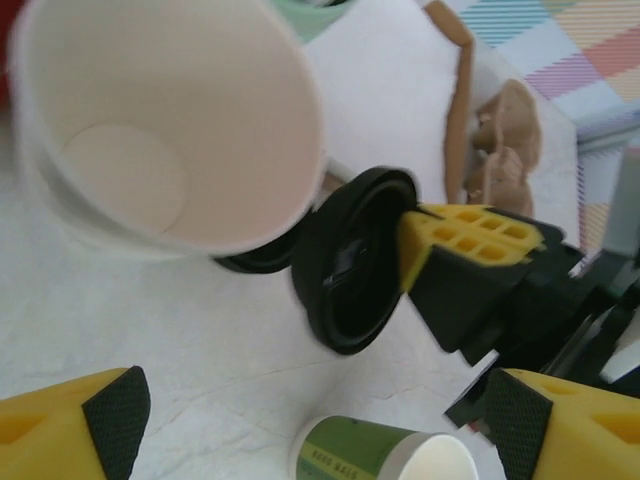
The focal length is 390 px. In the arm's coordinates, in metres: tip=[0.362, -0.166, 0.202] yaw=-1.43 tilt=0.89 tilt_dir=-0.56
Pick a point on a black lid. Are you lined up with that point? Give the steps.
Black lid: pixel (350, 262)
Going straight down, the gripper lands at: (125, 345)
Offset right in the picture ≈ 0.079 m
Offset up in the picture ≈ 0.044 m
Picture right, in the arm's axes = (cos(yaw), sin(yaw)) = (cos(-1.43), sin(-1.43)) = (0.140, -0.990)
Picture up, in the arm's axes = (-sin(yaw), cos(yaw)) = (0.990, 0.140)
Move = offset right × picture right + offset up × picture up = 0.079 × (0.140, -0.990) + 0.044 × (0.990, 0.140) = (0.055, -0.072) m
New position = tip + move = (0.362, -0.166) + (0.055, -0.072) = (0.417, -0.238) m
Distance to move = √(0.055² + (-0.072)²) = 0.091 m
Lined up (within 0.02 m)? 0.091 ≥ 0.02, so no
